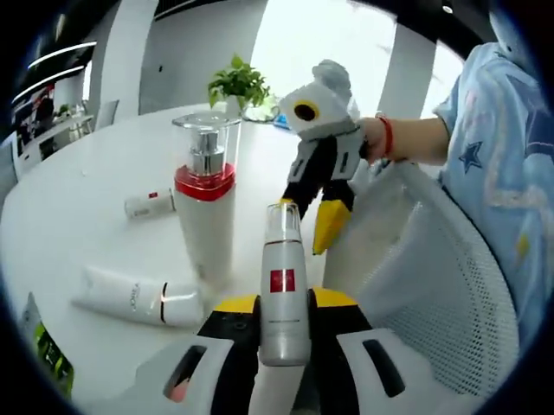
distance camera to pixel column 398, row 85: 1.563 metres
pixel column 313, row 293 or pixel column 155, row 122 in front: pixel column 313, row 293
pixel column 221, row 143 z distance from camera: 0.104 metres
